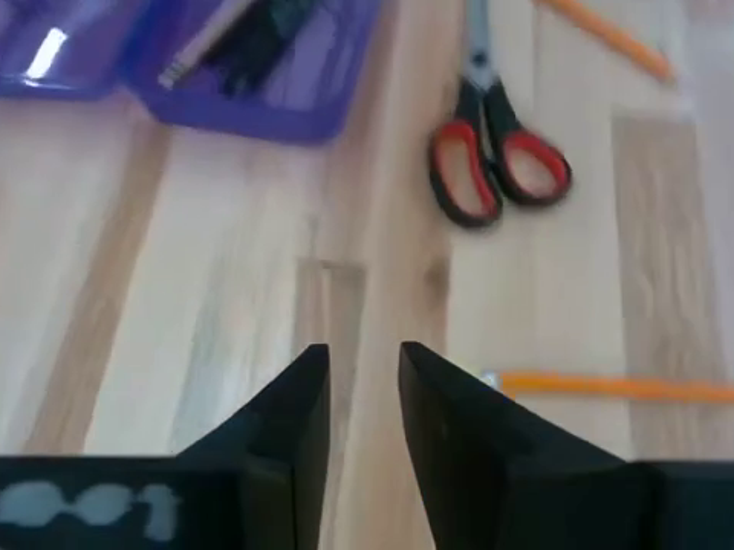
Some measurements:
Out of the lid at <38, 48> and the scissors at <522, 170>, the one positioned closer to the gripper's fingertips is the scissors.
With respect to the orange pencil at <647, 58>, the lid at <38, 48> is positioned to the left in the frame.
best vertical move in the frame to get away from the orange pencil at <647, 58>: down
